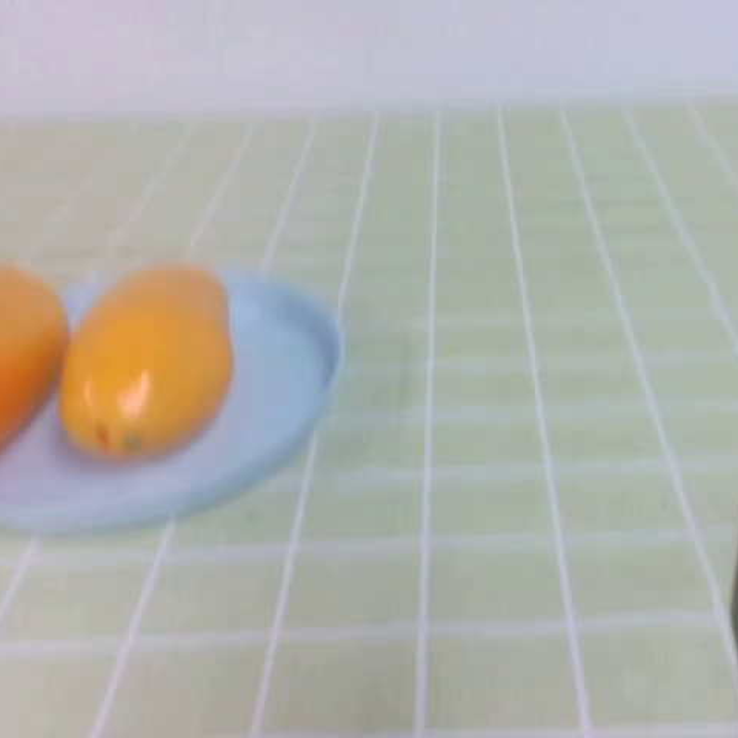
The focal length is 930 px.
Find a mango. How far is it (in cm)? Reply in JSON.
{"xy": [148, 357], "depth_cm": 38.7}
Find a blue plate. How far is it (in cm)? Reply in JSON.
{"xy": [39, 488], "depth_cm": 39.5}
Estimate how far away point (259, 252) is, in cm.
58.7
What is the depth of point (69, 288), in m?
0.559
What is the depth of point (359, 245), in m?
0.590
